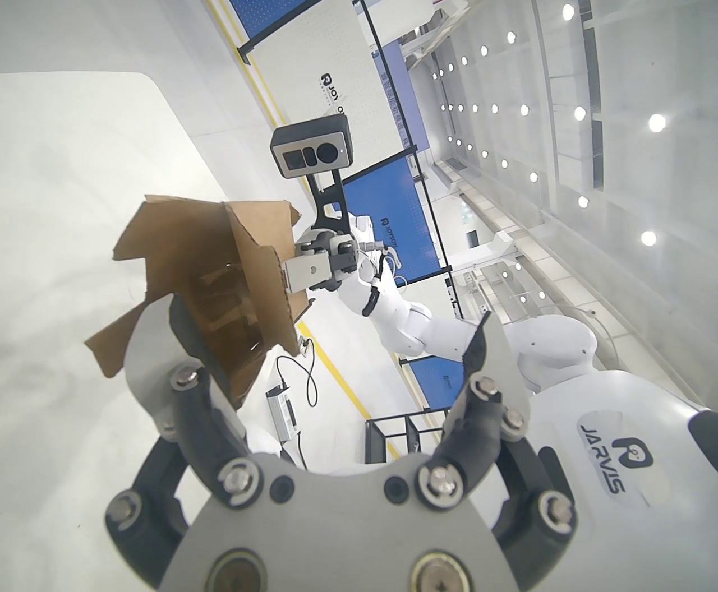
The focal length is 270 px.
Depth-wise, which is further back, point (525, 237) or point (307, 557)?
Point (525, 237).
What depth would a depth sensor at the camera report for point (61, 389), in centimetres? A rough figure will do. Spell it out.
Twenty-six centimetres.
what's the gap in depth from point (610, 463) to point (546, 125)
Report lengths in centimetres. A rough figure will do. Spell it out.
Three hundred ninety-nine centimetres.
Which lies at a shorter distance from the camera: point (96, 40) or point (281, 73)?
Point (96, 40).
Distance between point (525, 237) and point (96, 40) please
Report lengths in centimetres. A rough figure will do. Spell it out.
Six hundred seventy-one centimetres.
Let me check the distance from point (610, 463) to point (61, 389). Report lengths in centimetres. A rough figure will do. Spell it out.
Fifty-six centimetres.
